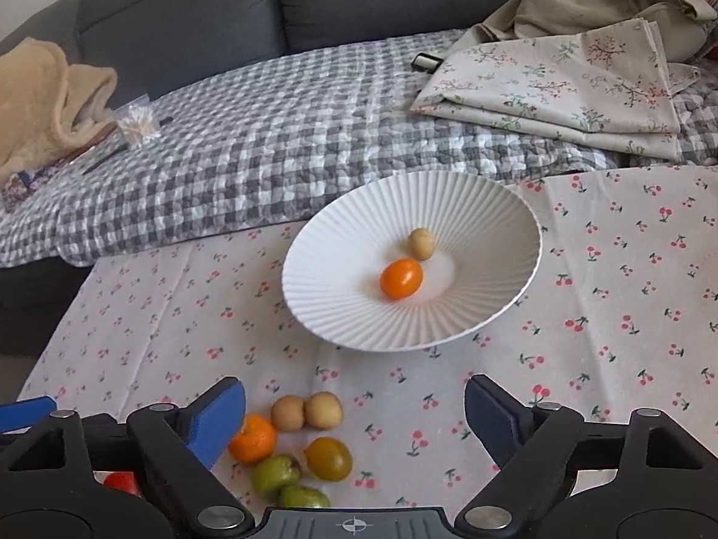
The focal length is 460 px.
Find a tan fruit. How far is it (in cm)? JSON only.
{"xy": [421, 243], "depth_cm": 40.7}
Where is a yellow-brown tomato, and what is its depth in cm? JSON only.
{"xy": [328, 458], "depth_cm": 27.8}
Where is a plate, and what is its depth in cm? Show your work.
Pixel: (355, 315)
Edges: (284, 302), (536, 221)
Apparent span = √((536 − 284)² + (302 − 221)²) = 265 px
Real span ≈ 21.6 cm
Distance from the camera = focal length × real span / apparent span = 460 × 21.6 / 265 = 37.5 cm
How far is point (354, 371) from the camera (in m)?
0.35
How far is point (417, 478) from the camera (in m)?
0.27
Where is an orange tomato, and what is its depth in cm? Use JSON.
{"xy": [401, 278], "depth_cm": 38.1}
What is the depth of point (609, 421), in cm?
25.6
